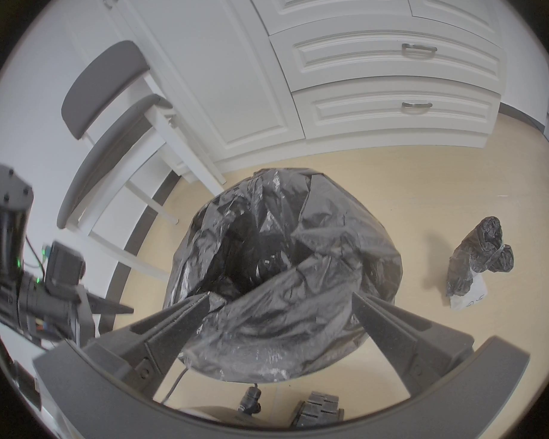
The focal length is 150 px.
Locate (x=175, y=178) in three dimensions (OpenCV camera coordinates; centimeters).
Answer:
(-73.7, -30.6, 101.6)

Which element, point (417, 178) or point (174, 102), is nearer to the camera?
point (417, 178)

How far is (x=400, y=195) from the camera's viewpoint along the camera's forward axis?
1.191 feet

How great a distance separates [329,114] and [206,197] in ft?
2.14

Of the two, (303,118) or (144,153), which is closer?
(144,153)

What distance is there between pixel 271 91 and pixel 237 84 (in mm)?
117

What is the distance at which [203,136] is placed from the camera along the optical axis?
603mm

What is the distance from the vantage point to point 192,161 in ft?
0.93

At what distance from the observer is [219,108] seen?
0.48m

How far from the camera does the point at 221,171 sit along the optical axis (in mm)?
793

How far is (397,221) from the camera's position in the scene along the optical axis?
1.092 feet

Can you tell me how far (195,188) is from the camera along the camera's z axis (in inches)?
33.38

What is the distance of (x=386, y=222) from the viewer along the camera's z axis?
345mm

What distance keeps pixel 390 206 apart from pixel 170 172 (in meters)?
1.28

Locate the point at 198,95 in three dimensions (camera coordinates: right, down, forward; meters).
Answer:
(-0.282, -0.456, 0.439)

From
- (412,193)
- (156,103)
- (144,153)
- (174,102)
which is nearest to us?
(156,103)

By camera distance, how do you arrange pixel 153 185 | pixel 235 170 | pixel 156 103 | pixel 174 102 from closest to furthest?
pixel 156 103 → pixel 174 102 → pixel 235 170 → pixel 153 185

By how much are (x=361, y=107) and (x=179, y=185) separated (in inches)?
44.42

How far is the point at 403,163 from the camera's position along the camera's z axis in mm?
410

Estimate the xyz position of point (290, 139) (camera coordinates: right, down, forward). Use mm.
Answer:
(60, -308, 553)

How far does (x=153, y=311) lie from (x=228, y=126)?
0.81 m

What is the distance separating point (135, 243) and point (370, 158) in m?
1.28

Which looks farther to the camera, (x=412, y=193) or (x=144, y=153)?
(x=412, y=193)
